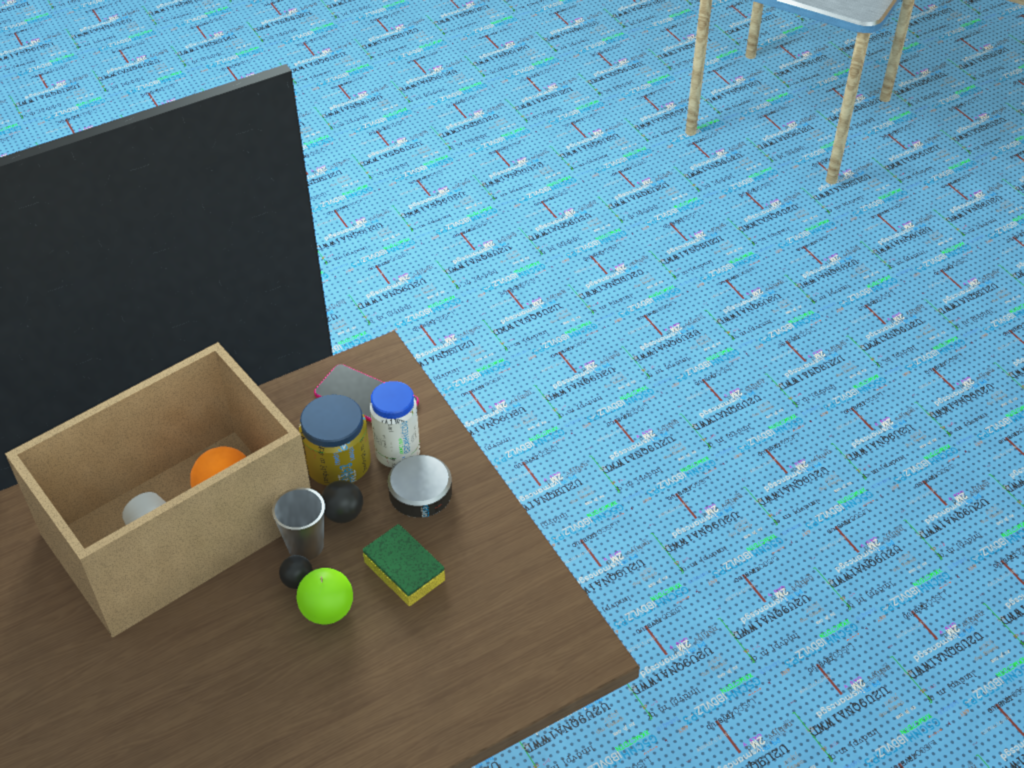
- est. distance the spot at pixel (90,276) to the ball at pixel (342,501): 62cm
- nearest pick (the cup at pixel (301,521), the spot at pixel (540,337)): the cup at pixel (301,521)
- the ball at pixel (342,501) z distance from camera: 179cm
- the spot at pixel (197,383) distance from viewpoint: 182cm
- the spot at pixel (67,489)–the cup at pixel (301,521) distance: 30cm
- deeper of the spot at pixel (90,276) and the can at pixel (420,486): the spot at pixel (90,276)
